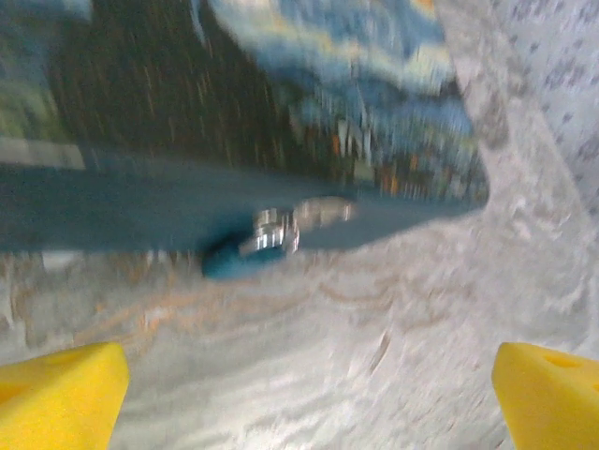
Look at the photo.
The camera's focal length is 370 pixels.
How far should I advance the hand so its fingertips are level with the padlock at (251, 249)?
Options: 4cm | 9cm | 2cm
4cm
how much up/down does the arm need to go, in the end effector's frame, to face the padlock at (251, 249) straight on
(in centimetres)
1cm up
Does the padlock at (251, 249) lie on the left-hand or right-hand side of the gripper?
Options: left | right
left
